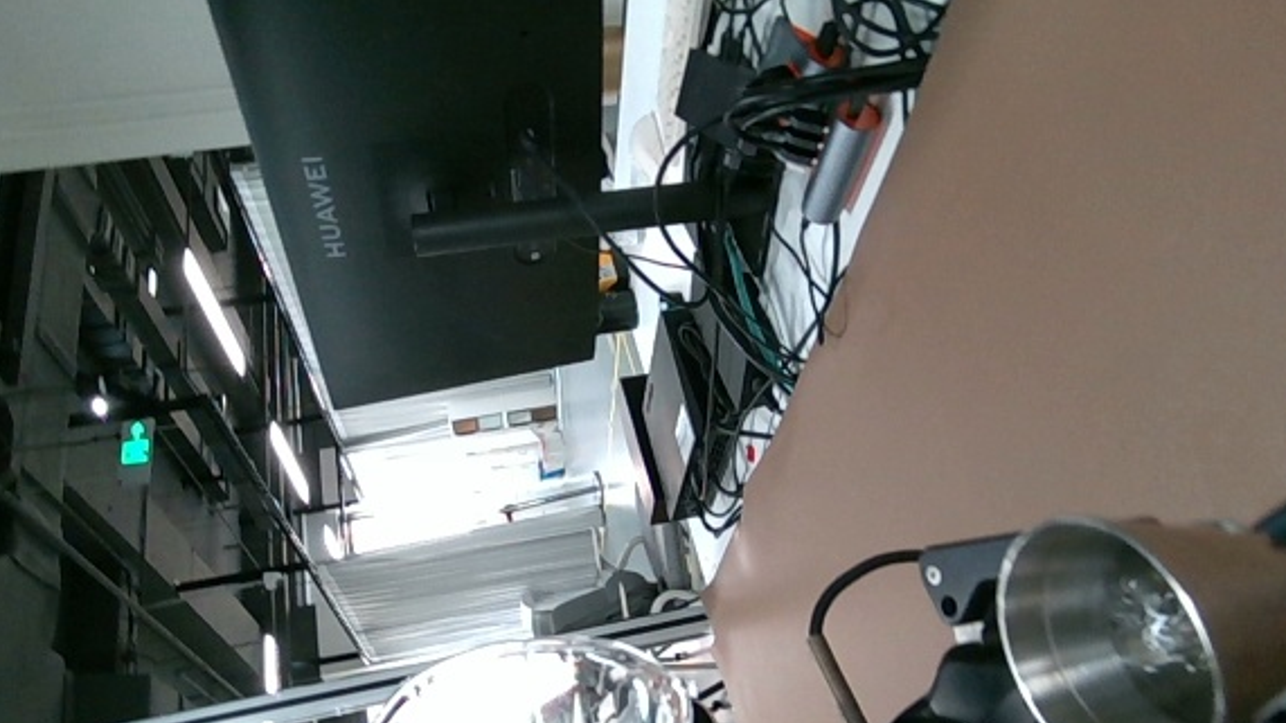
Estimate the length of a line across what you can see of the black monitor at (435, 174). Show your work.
Real size ≈ 31.1 cm
Edge pixels: (262, 174), (600, 174)
Apparent size = 600 - 262 = 338 px
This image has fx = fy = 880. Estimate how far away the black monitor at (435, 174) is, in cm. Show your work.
Depth = focal length × real size / apparent size = 880 × 31.1 / 338 = 81.0 cm
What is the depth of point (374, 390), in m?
0.993
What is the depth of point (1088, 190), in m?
0.404
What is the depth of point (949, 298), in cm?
53.1
